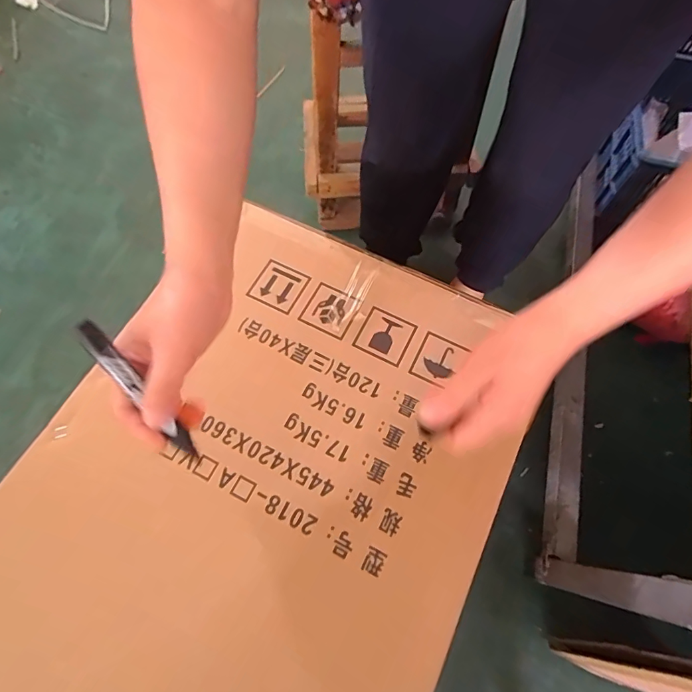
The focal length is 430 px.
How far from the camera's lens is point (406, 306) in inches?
18.84

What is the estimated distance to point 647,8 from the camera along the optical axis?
426mm

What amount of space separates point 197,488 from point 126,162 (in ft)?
3.197

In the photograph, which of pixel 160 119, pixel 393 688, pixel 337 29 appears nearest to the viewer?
pixel 160 119

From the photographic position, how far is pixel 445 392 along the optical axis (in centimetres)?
30.9

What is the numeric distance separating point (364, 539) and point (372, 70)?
1.707ft

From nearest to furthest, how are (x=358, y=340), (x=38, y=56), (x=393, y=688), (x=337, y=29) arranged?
(x=393, y=688), (x=358, y=340), (x=337, y=29), (x=38, y=56)

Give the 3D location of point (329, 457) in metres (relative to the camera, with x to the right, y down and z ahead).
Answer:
(-0.016, 0.107, 0.412)

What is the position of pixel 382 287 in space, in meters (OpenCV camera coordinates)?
(0.041, -0.066, 0.486)

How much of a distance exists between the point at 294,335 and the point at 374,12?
36.1 cm

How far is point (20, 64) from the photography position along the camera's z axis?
117.1cm

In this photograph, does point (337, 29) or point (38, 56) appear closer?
point (337, 29)

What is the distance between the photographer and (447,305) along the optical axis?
48.2 cm

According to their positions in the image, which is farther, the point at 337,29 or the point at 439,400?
the point at 337,29

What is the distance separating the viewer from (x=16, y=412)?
868 mm

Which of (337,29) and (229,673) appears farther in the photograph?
(337,29)

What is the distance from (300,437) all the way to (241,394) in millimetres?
74

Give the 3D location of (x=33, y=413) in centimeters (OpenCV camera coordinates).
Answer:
(-63.2, 13.6, 87.3)

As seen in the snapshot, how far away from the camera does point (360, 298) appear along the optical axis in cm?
47.9

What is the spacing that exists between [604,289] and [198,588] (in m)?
0.416

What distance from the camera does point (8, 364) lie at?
911 mm

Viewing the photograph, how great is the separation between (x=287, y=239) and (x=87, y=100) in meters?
1.036

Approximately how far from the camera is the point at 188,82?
0.281 m
